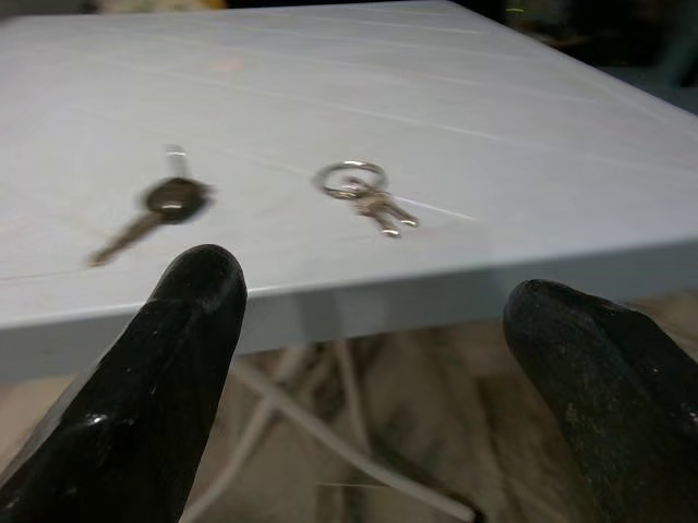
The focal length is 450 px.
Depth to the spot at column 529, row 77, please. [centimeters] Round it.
roughly 44cm
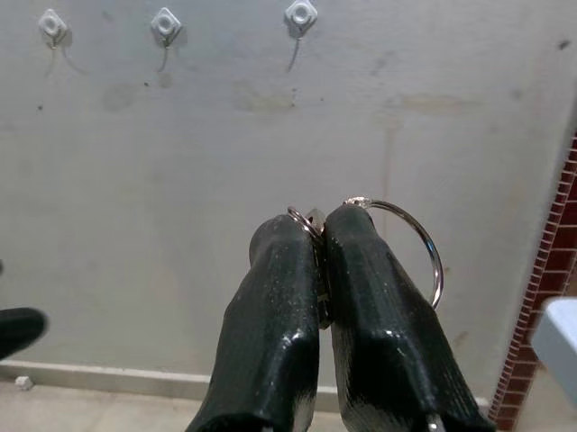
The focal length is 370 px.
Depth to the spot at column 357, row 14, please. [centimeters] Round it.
roughly 61cm
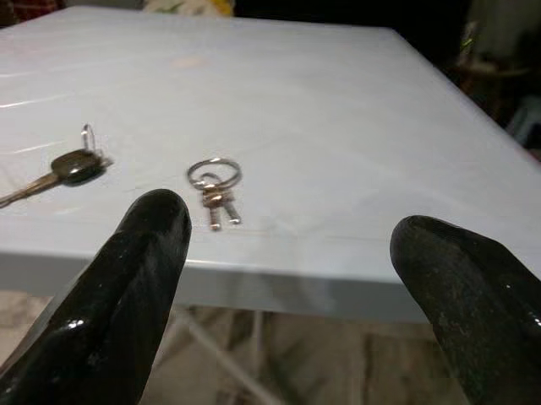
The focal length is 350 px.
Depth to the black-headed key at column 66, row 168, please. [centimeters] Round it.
roughly 27cm
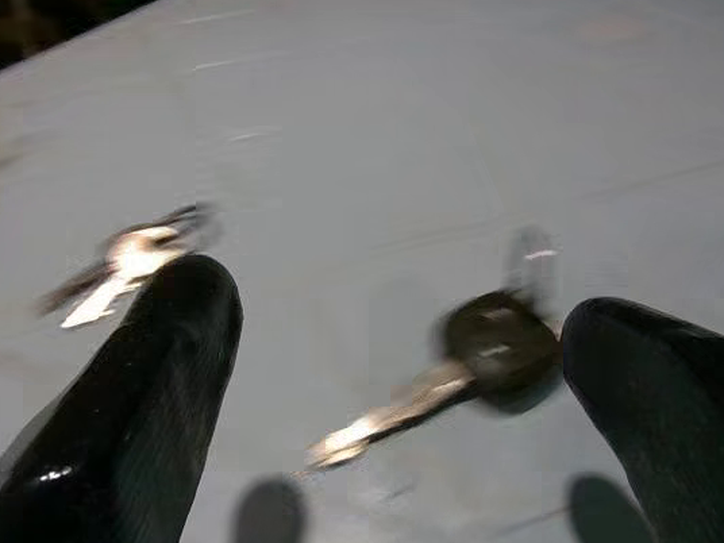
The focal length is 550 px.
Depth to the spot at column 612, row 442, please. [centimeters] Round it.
roughly 9cm
